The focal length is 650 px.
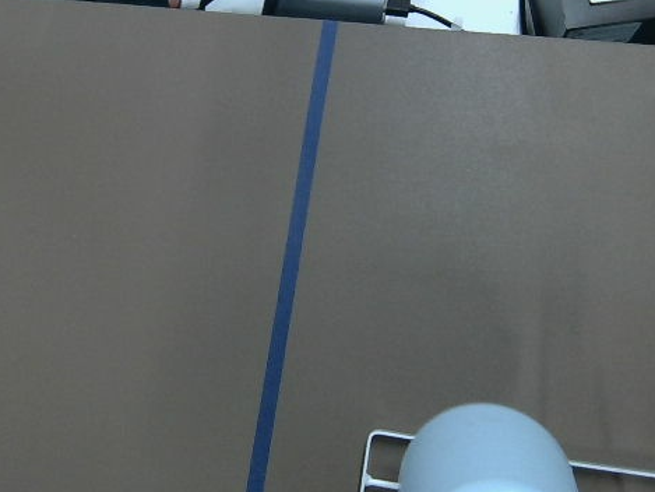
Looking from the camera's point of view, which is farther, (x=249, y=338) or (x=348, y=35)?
(x=348, y=35)

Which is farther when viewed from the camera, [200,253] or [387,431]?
[200,253]

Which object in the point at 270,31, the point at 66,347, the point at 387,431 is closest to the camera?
the point at 387,431

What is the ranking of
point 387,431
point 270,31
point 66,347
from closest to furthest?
point 387,431 < point 66,347 < point 270,31

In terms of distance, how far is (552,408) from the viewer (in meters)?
0.363

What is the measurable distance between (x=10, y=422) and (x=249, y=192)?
0.199 metres

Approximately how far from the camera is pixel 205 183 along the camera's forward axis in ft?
1.329

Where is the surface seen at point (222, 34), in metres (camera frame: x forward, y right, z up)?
(0.422, -0.069, 0.139)

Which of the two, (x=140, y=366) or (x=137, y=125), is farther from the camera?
(x=137, y=125)

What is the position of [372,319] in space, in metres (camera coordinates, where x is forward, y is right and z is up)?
(0.381, 0.026, -0.043)

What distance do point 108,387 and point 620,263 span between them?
31.0 centimetres

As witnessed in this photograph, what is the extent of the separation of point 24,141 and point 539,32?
0.383m

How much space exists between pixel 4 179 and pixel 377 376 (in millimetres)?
270

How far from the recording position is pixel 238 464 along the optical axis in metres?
0.372

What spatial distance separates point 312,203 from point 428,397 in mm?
134

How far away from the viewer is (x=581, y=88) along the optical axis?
1.294ft

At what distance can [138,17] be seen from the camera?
43.0cm

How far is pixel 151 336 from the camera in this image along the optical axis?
0.390m

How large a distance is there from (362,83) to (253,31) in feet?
0.265

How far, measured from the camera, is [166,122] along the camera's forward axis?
415mm

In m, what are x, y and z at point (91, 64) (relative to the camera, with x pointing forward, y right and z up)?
(0.427, -0.157, 0.121)

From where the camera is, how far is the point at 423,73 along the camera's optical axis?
405 millimetres

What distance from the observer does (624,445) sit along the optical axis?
1.168 feet
